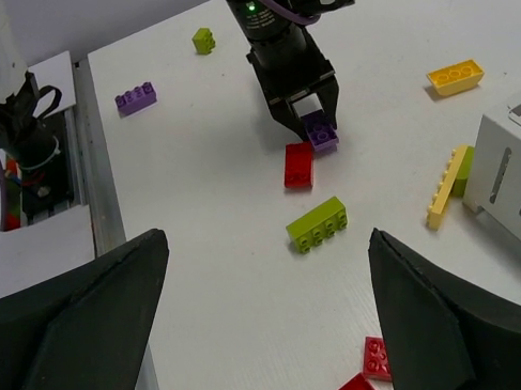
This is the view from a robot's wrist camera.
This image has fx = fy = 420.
Q: Will moving the gripper forward by 50 centimeters overshoot the red brick @ (300, 165) at the fingertips? Answer in JSON.
A: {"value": true}
Q: Does the red brick @ (300, 165) sit left of your fingertips? Answer in JSON.
A: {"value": false}
Q: Moving the gripper left: does that take it away from the lime brick @ (318, 223)? Answer in JSON.
A: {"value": true}
Q: Determine whether a 30 centimeters forward translation of the gripper moves the fingertips beyond the point level with the lime brick @ (318, 223). Answer in JSON.
A: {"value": true}
